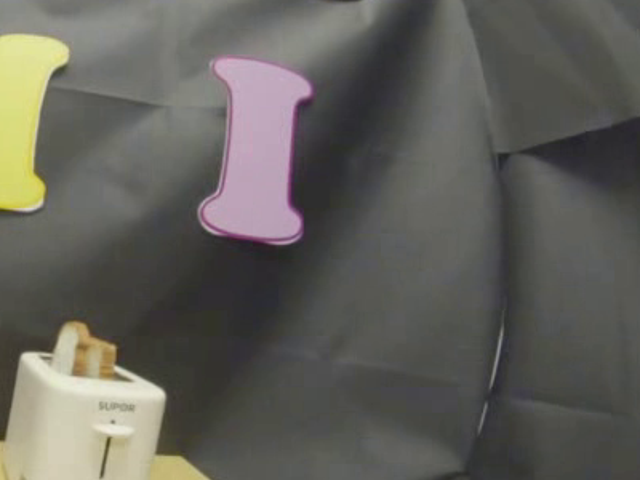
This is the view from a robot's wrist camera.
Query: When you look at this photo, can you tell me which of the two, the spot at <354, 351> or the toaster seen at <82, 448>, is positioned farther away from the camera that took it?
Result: That's the spot at <354, 351>.
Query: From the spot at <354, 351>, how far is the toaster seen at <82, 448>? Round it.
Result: Estimated: 0.45 meters.
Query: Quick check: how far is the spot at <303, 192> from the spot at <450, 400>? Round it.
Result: Looks like 0.43 meters.
